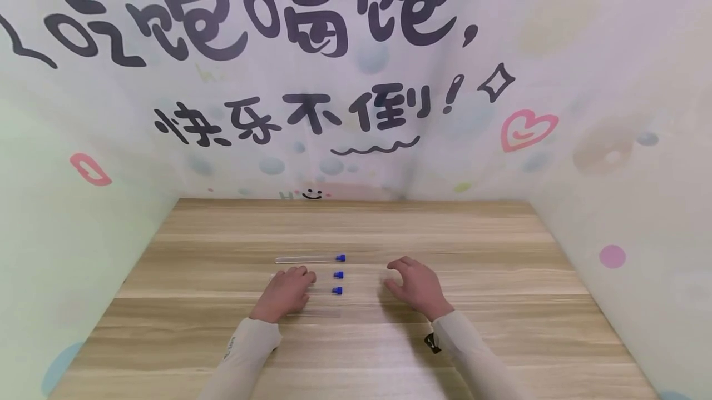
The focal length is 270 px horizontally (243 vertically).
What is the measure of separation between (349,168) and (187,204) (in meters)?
0.470

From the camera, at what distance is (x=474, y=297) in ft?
1.860

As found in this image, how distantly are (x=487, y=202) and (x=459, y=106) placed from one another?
1.205 ft

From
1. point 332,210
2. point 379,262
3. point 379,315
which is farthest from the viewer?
point 332,210

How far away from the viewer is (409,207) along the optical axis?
2.463 feet

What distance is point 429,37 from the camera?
1.346 feet

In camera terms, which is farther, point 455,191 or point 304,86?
point 455,191

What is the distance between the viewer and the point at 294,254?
2.041 feet

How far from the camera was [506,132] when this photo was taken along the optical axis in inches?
23.50

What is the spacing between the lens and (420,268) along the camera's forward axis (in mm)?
481

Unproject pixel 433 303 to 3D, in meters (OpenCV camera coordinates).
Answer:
(0.124, 0.187, 0.435)

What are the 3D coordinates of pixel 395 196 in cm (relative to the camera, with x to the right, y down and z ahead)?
(10.7, -1.2, 75.0)

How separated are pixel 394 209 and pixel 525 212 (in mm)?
376

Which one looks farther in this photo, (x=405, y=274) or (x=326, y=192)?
(x=326, y=192)

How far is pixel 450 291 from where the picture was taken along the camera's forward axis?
578mm

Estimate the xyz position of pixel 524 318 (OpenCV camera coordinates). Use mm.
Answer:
(336, 264, 533)

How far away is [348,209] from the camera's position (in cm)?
73.4

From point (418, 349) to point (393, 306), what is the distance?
0.306ft

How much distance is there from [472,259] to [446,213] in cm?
15.4

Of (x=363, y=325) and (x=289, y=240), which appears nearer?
(x=363, y=325)

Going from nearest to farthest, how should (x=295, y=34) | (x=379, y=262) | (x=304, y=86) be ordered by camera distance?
1. (x=295, y=34)
2. (x=304, y=86)
3. (x=379, y=262)

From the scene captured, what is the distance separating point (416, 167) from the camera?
65.5 cm

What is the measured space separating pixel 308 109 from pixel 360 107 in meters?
0.103
